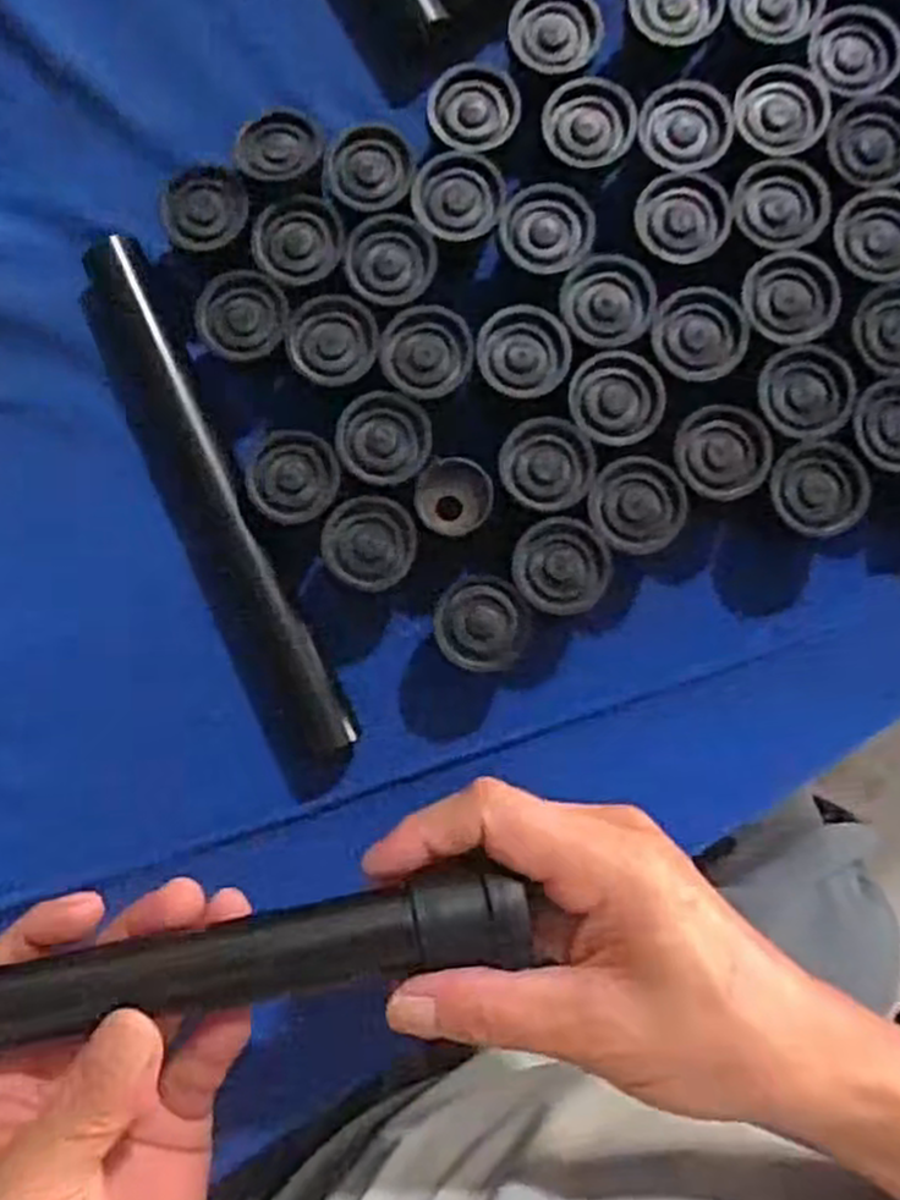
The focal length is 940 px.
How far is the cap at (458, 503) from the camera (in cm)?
36.6
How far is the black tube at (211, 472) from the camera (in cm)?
37.5
